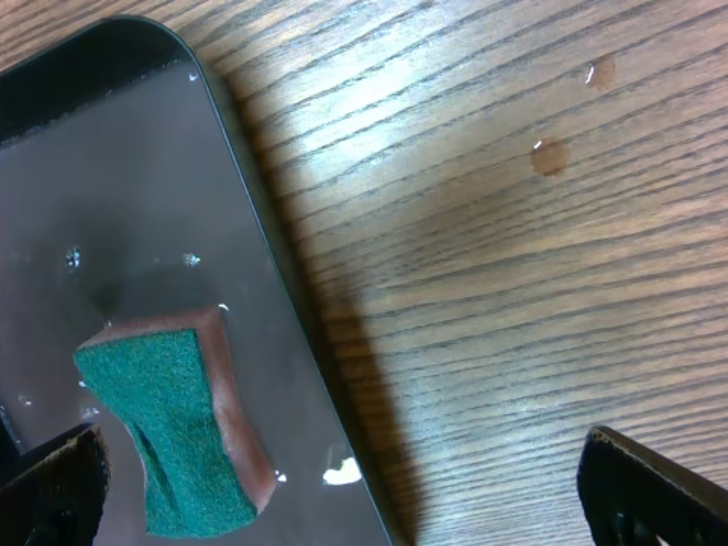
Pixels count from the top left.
Question: How far away does the spot at pixel <346, 475> sit from the point where this was shot?
Answer: About 224 millimetres

Question: How far away does the spot at pixel <375, 443> sit from the point where this was shot?
Answer: About 220 millimetres

Question: How far away does the spot at pixel <117, 21> sit from the point where this was shot?
Answer: About 140 millimetres

Question: How far away does the spot at pixel <449, 492> sit from the point where this was shot?
Answer: About 223 millimetres

Question: How far away does the spot at pixel <551, 94> sit from the point where this was shot?
Answer: About 172 millimetres

Question: How far away does the spot at pixel <601, 35> sit from the point where this was shot?
Answer: About 165 millimetres

Question: How far away does the spot at pixel <79, 261> sit from the point where this was shot?
Answer: About 208 millimetres

